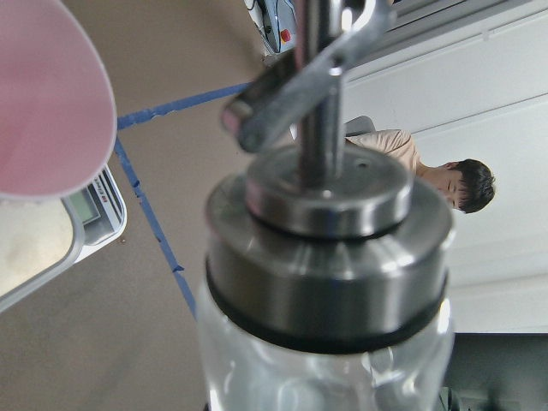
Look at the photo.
Prompt: depth of pixel (288, 59)
Response: approx. 16.8 centimetres

Prompt: Depth-wise, which is further back, pixel (265, 116) or pixel (380, 148)?
Response: pixel (380, 148)

Prompt: Say the depth of pixel (241, 276).
Response: approx. 20.1 centimetres

Prompt: Depth of pixel (384, 204) from the viewer?
Response: approx. 19.8 centimetres

